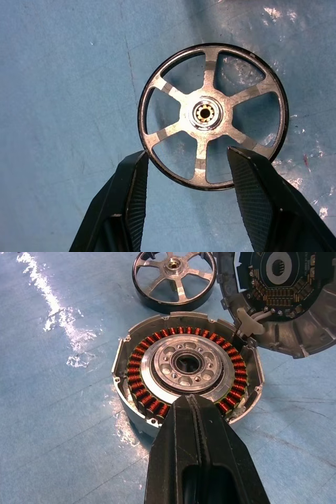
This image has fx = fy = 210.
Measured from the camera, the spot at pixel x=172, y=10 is 13.7 cm away.
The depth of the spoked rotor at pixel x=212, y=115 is 12.1 cm.
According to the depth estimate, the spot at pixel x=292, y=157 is 12.2 cm from the camera.
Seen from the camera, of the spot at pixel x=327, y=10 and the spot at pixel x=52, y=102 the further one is the spot at pixel x=52, y=102.
